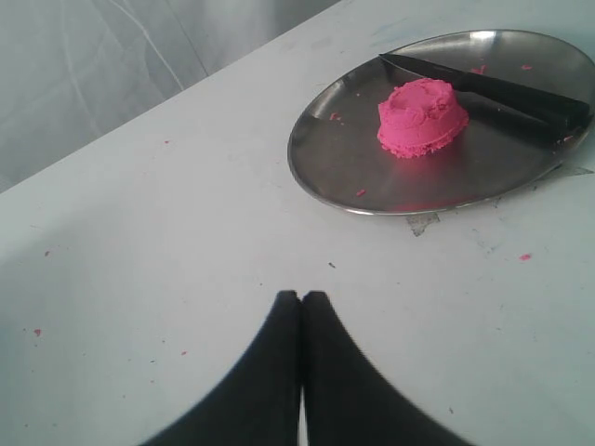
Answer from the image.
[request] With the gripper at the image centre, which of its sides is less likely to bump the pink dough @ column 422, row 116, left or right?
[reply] left
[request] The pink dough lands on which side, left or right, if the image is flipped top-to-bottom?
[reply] right
